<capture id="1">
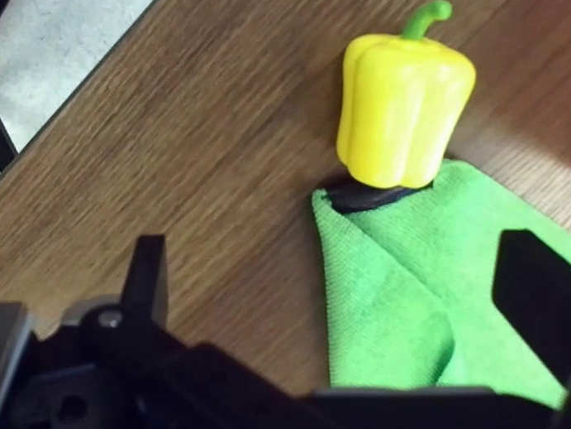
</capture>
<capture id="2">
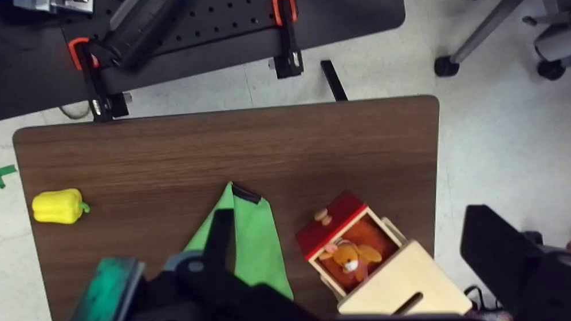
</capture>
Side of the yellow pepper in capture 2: left.
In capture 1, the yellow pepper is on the right.
